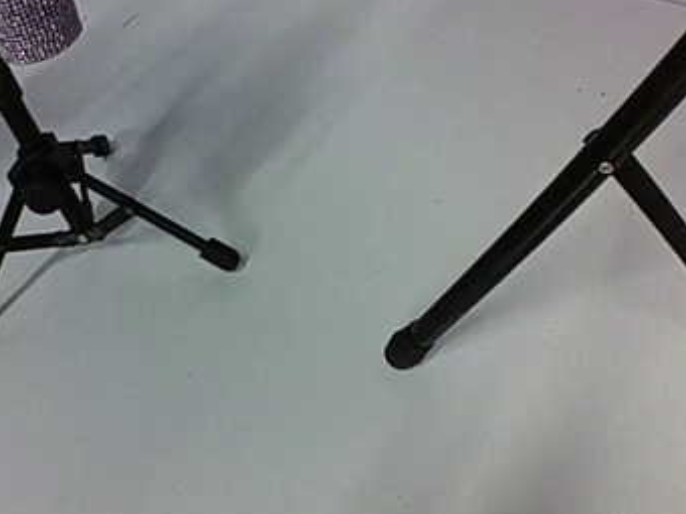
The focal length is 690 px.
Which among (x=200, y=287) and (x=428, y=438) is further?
(x=200, y=287)

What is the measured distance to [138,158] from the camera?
0.478 meters

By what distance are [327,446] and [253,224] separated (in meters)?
0.154

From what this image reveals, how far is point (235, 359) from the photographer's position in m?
0.356

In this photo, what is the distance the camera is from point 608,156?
210 mm

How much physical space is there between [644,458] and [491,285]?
0.113 m

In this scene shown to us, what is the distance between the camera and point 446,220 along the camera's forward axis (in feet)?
1.302

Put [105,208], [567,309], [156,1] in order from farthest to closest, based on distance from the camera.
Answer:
[156,1] > [105,208] > [567,309]

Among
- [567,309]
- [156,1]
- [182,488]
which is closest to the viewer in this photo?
[182,488]

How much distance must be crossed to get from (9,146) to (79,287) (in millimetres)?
192

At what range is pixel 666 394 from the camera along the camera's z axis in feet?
1.004

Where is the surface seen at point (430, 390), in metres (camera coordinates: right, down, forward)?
(0.042, 0.064, 0.329)

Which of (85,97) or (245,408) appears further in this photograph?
(85,97)

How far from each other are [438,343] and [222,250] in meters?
0.133

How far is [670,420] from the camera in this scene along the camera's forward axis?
0.297 meters

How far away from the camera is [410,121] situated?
45.7 centimetres

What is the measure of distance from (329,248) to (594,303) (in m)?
0.150

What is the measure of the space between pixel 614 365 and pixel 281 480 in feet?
0.554

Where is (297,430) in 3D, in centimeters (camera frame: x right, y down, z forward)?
(-2.1, 8.3, 32.4)

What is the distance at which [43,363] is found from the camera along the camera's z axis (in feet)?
1.215

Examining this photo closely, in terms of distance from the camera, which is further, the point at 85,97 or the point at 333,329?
the point at 85,97

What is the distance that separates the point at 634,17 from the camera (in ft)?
1.658

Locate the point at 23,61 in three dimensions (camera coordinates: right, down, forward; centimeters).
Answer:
(-12.4, -7.6, 24.2)
